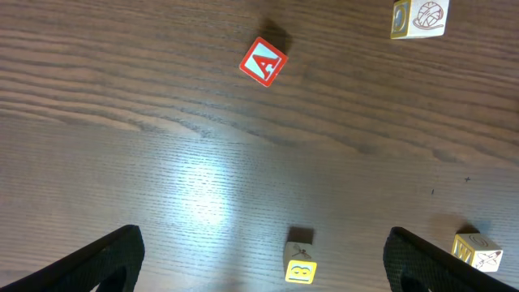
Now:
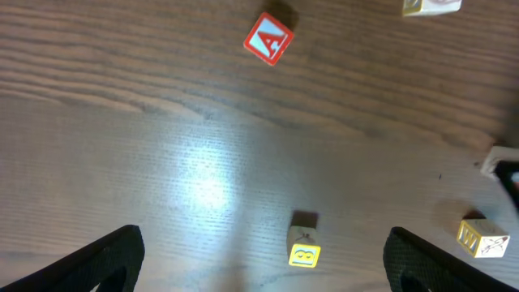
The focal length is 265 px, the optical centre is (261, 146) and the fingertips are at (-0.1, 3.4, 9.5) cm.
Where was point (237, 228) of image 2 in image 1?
[233, 244]
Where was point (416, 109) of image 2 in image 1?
[407, 126]
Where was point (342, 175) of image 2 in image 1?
[337, 191]
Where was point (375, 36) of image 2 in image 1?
[365, 57]
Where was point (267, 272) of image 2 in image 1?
[263, 288]
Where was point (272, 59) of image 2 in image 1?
[266, 81]
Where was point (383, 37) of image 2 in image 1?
[373, 59]
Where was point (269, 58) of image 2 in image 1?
[264, 80]
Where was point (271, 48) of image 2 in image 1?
[266, 70]
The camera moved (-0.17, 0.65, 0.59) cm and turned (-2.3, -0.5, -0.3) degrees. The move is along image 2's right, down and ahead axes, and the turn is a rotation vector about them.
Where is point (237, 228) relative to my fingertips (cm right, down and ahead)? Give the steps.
In image 1: (233, 244)
Lens distortion: small
Without the rotation = (233, 244) rotated by (2.3, 0.5, 0.3) degrees = (235, 232)
Disparity in y = 232 - 228 = 4 px, too small to triangulate
Depth by eye: about 30.4 cm
Right of the camera = (x - centre x) * depth / focal length = (237 - 261) * 30.4 / 265 = -2.8 cm
Down from the camera = (y - centre y) * depth / focal length = (228 - 146) * 30.4 / 265 = 9.4 cm
From the fingertips = (right, down, depth) - fingertips = (-2.8, 9.4, 30.4) - (-0.1, 3.4, 9.5) = (-2.7, 6.0, 20.9) cm
Between the fingers? no
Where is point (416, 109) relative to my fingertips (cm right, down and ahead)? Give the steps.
In image 1: (407, 126)
Lens distortion: small
Without the rotation = (407, 126) rotated by (2.3, 0.5, 0.3) degrees = (411, 116)
Disparity in y = 116 - 109 = 7 px, too small to triangulate
Depth by eye: about 25.6 cm
Right of the camera = (x - centre x) * depth / focal length = (416 - 261) * 25.6 / 265 = 15.0 cm
Down from the camera = (y - centre y) * depth / focal length = (109 - 146) * 25.6 / 265 = -3.6 cm
From the fingertips = (right, down, depth) - fingertips = (15.0, -3.6, 25.6) - (-0.1, 3.4, 9.5) = (15.1, -7.0, 16.1) cm
Between the fingers? no
